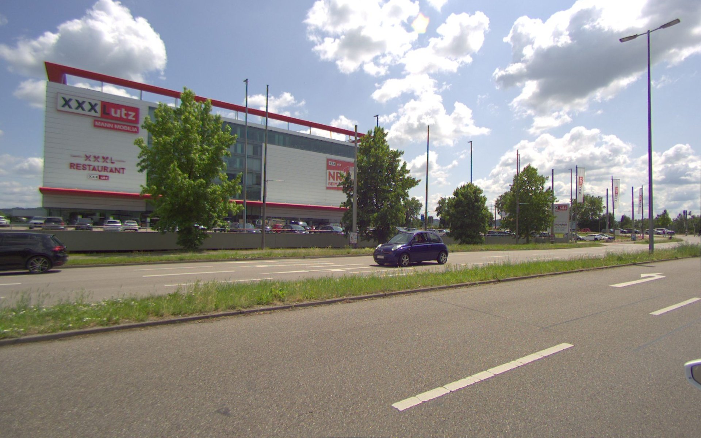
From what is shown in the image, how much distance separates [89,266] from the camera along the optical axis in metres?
13.8

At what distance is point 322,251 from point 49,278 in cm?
1398

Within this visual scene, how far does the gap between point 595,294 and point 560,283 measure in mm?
1393

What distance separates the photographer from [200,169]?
24485 mm

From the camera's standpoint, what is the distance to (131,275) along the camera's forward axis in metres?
10.9

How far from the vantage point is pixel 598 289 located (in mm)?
8387

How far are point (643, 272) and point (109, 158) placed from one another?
8086 cm

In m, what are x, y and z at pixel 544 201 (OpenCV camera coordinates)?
(24.77, -2.53, 46.53)

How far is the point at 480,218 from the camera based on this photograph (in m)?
39.0

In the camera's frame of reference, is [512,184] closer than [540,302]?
No

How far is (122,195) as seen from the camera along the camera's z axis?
69719mm

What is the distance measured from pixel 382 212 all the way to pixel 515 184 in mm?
25151

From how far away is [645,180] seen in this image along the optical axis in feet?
64.4

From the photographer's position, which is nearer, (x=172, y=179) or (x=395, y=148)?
(x=172, y=179)

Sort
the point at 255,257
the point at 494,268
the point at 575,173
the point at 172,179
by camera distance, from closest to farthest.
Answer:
1. the point at 494,268
2. the point at 255,257
3. the point at 172,179
4. the point at 575,173

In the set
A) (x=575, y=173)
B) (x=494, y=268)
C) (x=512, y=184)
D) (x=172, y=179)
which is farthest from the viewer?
(x=575, y=173)

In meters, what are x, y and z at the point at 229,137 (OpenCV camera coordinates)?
(-8.03, -5.26, 23.34)

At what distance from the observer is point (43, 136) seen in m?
62.9

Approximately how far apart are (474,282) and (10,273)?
47.0 feet

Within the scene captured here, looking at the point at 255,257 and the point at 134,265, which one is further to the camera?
the point at 255,257

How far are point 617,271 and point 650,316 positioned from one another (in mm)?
7087

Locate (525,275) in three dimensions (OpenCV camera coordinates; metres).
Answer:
(5.04, 1.51, 10.53)

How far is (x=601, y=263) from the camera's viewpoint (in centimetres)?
1372
